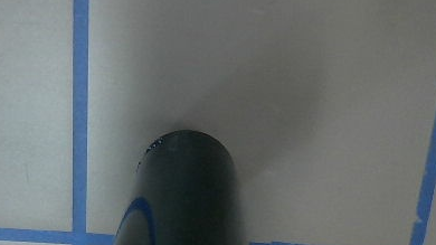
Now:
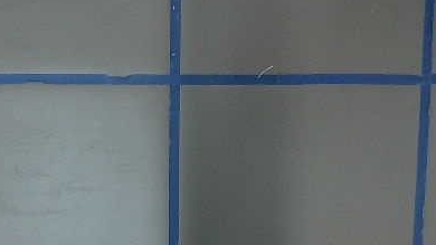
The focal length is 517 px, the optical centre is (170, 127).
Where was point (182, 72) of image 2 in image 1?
out of view
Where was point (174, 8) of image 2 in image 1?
out of view
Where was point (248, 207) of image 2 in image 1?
[190, 88]
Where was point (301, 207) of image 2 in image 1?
[268, 92]
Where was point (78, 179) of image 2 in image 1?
out of view
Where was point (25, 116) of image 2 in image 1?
out of view
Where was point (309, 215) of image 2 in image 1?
[278, 104]
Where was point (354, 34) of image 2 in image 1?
out of view
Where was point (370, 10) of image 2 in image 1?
out of view
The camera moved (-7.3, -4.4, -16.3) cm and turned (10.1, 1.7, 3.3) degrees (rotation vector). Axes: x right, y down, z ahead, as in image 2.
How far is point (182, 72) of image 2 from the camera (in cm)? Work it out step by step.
In image 1: out of view, so can't triangulate
Estimated depth ≈ 49.1 cm
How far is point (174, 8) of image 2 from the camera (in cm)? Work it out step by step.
In image 1: out of view, so can't triangulate
Estimated depth ≈ 48.6 cm
